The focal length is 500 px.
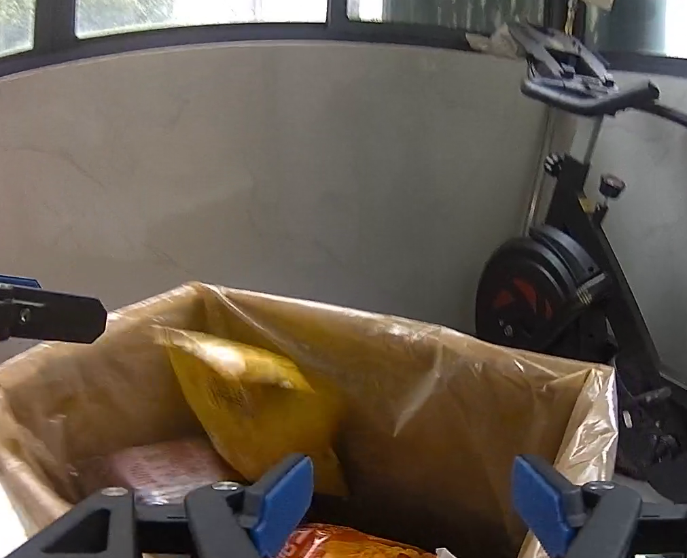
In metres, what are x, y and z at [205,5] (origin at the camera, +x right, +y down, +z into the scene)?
(-0.371, -0.707, 1.142)

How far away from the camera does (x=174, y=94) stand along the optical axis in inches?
41.26

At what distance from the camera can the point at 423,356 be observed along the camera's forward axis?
0.28 meters

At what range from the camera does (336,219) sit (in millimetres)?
1273

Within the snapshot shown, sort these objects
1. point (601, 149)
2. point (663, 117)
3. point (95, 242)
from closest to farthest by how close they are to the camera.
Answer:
1. point (663, 117)
2. point (95, 242)
3. point (601, 149)

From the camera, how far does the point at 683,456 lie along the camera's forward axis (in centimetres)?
73.7

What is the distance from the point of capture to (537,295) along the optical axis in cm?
111.2

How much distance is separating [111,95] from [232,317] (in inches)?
35.59

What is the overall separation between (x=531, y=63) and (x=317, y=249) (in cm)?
67.5

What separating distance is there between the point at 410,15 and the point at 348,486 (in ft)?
4.51

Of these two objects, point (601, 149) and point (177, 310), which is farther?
point (601, 149)

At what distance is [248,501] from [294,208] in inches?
45.69

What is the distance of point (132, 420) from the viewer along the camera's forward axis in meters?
0.31

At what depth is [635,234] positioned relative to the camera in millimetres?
1143

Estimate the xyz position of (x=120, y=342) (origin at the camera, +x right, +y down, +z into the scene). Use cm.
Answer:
(-14.4, 3.7, 30.3)

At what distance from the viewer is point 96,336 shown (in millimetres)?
186

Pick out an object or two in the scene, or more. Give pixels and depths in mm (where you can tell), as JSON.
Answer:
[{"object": "yellow chip bag", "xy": [253, 408]}, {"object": "plastic-lined box", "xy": [467, 391], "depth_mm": 262}]

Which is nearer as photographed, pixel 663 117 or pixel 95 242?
pixel 663 117
